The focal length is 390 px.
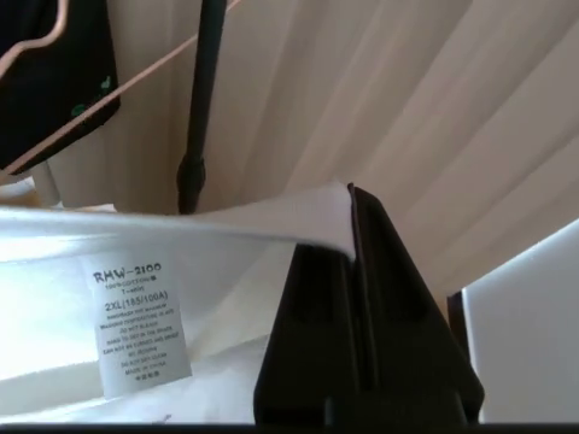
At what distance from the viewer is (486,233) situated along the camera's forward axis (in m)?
1.178

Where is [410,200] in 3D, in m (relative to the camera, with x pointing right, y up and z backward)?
(0.349, 0.047, -1.104)

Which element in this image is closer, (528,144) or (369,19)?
(369,19)

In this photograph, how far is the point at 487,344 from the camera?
1283mm

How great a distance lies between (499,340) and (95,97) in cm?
130.8

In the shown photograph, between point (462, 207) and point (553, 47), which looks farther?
point (462, 207)

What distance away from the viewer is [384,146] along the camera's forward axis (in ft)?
3.105

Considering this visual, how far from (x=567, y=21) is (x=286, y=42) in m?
0.505

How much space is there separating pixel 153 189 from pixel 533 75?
1054 mm

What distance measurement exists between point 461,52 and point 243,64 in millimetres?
437

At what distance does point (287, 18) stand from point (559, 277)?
1.019m

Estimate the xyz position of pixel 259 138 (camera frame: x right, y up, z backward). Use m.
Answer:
(-0.074, 0.204, -1.021)

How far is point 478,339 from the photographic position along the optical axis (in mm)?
1333

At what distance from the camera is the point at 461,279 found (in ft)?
4.699

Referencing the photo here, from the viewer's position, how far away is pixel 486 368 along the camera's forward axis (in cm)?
126.0

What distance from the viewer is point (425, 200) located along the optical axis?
109.4 cm

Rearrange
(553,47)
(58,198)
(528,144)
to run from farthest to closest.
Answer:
1. (58,198)
2. (528,144)
3. (553,47)

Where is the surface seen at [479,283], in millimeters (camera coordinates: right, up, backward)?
(701, -247, -1396)

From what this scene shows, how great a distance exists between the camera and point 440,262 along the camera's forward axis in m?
1.356

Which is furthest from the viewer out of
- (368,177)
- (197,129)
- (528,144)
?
(368,177)

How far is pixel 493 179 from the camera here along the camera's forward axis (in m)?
0.976

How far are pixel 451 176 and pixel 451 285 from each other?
25.75 inches

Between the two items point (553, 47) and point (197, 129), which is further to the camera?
point (553, 47)
